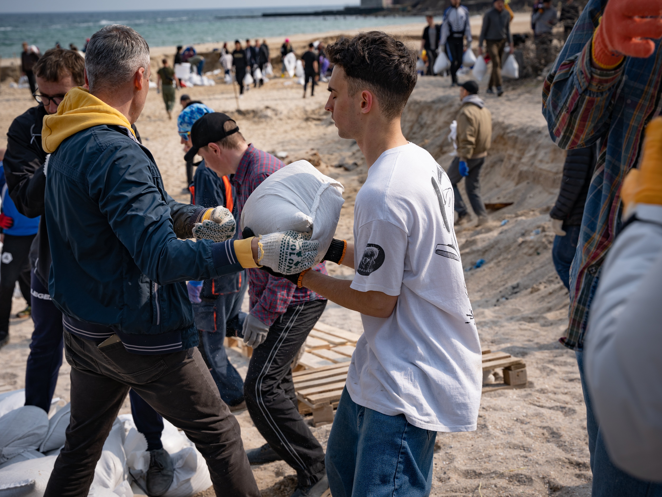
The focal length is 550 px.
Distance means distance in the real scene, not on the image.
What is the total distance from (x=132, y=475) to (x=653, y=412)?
2879mm

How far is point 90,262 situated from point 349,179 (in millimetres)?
10038

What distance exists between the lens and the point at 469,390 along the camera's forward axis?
1782 mm

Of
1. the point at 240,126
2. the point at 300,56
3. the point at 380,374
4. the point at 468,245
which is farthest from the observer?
the point at 300,56

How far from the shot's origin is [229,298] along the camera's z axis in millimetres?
3986

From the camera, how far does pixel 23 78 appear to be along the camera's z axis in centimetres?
2434

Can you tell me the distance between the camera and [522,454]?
9.90ft

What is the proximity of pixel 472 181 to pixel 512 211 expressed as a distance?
2.88ft

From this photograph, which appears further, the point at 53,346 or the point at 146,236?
the point at 53,346

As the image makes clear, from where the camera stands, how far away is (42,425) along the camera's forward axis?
3022mm

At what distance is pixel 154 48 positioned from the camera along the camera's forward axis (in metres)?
36.0

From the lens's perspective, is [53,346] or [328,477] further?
[53,346]

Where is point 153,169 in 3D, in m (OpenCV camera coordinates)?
(-0.67, -0.30, 2.08)

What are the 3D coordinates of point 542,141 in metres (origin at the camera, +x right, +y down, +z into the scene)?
(3.43, -1.73, 8.82)

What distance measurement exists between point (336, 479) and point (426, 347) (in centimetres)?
65

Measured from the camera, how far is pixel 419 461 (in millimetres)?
1783

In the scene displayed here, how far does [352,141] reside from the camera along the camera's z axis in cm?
1412

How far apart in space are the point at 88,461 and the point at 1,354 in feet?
12.1

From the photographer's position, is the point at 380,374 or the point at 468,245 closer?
the point at 380,374

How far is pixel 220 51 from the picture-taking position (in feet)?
96.5

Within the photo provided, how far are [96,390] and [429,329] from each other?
142cm

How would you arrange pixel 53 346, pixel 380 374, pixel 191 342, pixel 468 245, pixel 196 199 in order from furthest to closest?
pixel 468 245 → pixel 196 199 → pixel 53 346 → pixel 191 342 → pixel 380 374

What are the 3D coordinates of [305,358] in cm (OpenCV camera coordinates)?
(-22, 96, 476)
